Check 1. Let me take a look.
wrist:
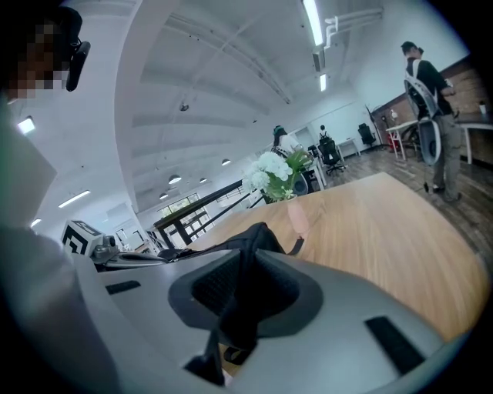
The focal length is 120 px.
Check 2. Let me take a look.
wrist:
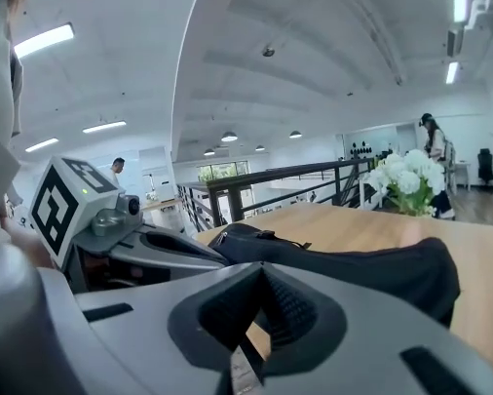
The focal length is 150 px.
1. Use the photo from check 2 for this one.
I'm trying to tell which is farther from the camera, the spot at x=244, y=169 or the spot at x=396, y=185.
The spot at x=244, y=169.
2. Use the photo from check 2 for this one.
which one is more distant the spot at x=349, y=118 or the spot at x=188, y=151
The spot at x=188, y=151.
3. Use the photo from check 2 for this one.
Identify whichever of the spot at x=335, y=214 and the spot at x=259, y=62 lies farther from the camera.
The spot at x=259, y=62.
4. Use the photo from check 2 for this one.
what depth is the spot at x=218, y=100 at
13.0 ft.
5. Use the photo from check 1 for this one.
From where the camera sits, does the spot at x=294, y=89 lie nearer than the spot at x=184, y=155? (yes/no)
Yes.
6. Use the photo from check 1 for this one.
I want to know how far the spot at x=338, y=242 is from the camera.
0.8 ft.
